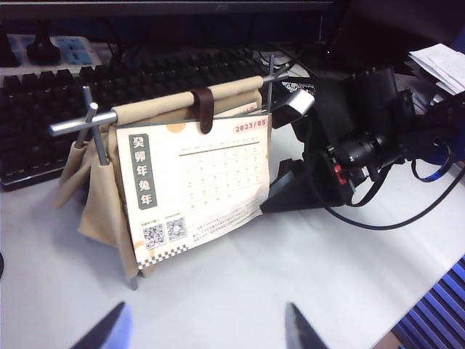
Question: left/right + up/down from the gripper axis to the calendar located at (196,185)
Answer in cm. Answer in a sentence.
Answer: It's 2.9 cm left and 6.6 cm down in the gripper's frame.

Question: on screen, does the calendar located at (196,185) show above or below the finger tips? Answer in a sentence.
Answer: The calendar located at (196,185) appears above the finger tips in the picture.

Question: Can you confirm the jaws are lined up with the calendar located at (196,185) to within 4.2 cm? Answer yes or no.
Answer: No

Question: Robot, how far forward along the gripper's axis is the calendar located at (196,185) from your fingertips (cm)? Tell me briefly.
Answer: 17.8 cm or so.

